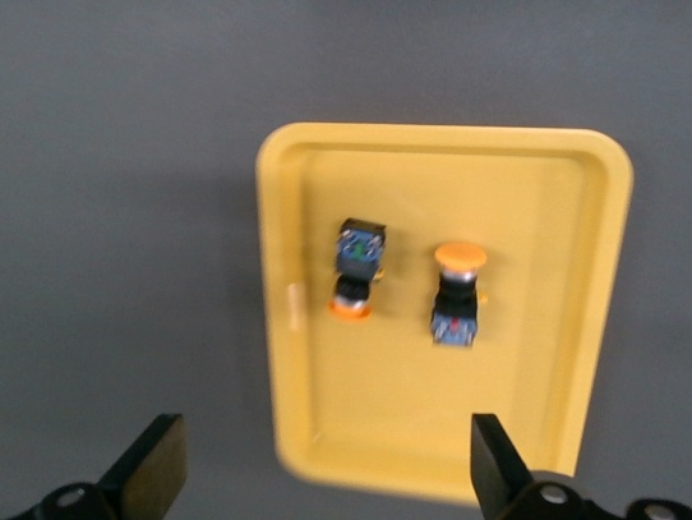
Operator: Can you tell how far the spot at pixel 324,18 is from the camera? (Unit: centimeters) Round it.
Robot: 36
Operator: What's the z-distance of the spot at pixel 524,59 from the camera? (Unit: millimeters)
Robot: 345
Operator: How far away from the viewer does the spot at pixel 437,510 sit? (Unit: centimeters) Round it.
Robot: 50
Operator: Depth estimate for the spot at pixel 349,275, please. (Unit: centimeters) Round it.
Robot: 39
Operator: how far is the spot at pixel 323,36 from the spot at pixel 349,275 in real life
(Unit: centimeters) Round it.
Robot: 18
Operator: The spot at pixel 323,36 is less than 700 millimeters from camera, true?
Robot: Yes
